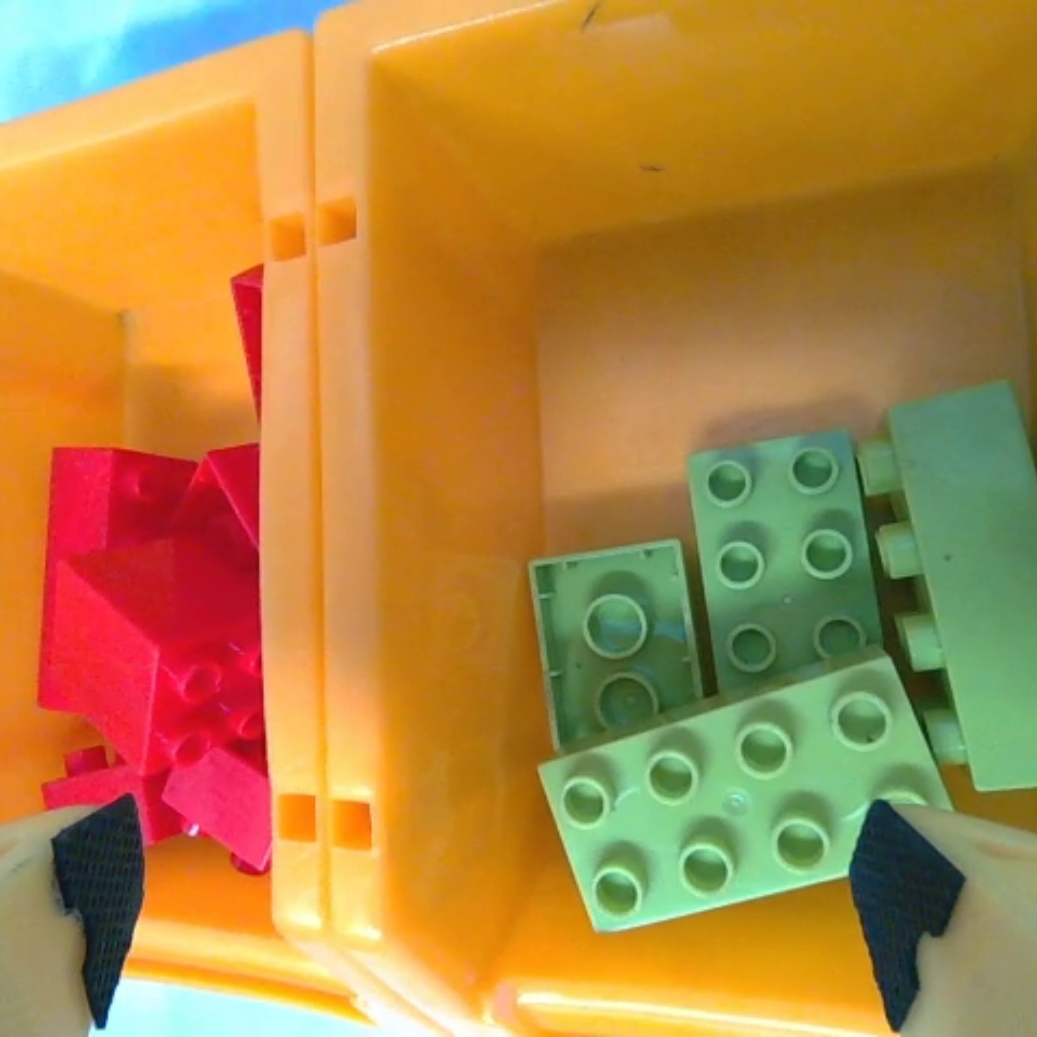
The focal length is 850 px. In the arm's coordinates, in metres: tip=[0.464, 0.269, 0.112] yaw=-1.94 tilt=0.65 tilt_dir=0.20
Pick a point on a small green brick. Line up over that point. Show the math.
Small green brick: pixel (720, 804)
Going straight down, the gripper lands at: (622, 754)
Error right in the picture: about 0.017 m
Error up in the picture: about -0.007 m
Picture right, in the arm's axes = (cos(yaw), sin(yaw)) = (cos(-1.94), sin(-1.94)) = (-0.361, -0.933)
Picture up, in the arm's axes = (-sin(yaw), cos(yaw)) = (0.933, -0.361)
Move = error right * picture right + error up * picture up = 0.017 * (-0.361, -0.933) + (-0.007) * (0.933, -0.361) = (-0.013, -0.013) m
Goal = tip + move = (0.464, 0.269) + (-0.013, -0.013) = (0.451, 0.256) m
Length of the move = sqrt((-0.013)^2 + (-0.013)^2) = 0.018 m
Lined up before moving (within 0.02 m)? 0.018 < 0.02, so yes
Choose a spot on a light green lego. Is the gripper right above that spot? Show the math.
Light green lego: pixel (955, 469)
Going straight down, the gripper lands at: (622, 754)
Error right in the picture: about 0.054 m
Error up in the picture: about 0.048 m
Picture right, in the arm's axes = (cos(yaw), sin(yaw)) = (cos(-1.94), sin(-1.94)) = (-0.361, -0.933)
Picture up, in the arm's axes = (-sin(yaw), cos(yaw)) = (0.933, -0.361)
Move = error right * picture right + error up * picture up = 0.054 * (-0.361, -0.933) + 0.048 * (0.933, -0.361) = (0.025, -0.068) m
Goal = tip + move = (0.464, 0.269) + (0.025, -0.068) = (0.489, 0.201) m
Length of the move = sqrt(0.025^2 + (-0.068)^2) = 0.072 m
Lined up (within 0.02 m)? 0.072 >= 0.02, so no
